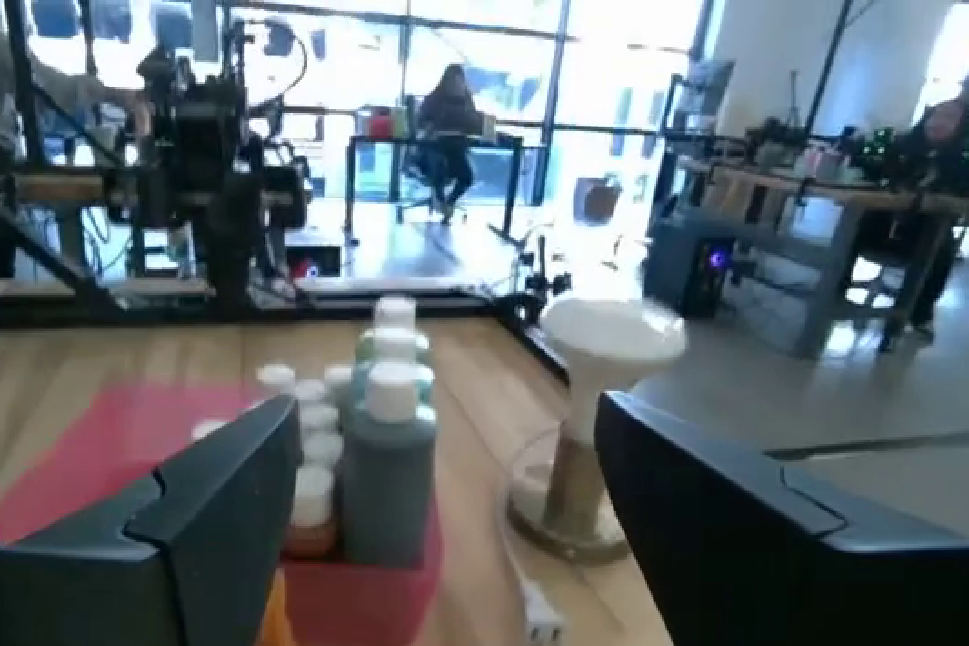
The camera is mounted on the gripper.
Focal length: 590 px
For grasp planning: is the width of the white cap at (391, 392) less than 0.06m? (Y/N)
Y.
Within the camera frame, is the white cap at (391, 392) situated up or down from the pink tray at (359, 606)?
Up.
